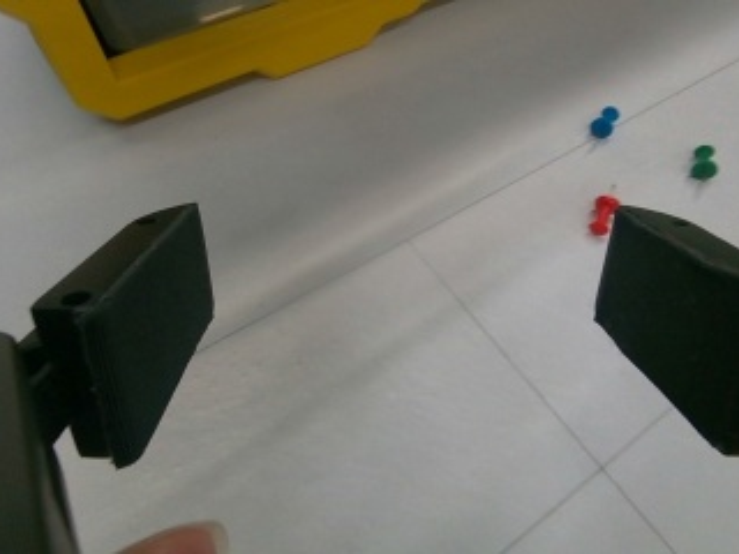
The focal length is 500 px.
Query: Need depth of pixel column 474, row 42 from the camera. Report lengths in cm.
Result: 23.9 cm
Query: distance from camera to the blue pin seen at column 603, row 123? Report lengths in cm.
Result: 20.2 cm
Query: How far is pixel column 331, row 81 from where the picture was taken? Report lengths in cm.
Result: 22.0 cm
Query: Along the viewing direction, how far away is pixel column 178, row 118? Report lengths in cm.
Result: 20.6 cm
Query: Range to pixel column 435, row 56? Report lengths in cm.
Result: 23.2 cm
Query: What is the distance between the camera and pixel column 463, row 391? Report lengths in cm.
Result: 14.9 cm
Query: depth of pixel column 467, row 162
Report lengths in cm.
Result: 19.7 cm
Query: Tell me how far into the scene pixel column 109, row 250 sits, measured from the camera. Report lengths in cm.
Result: 8.2 cm
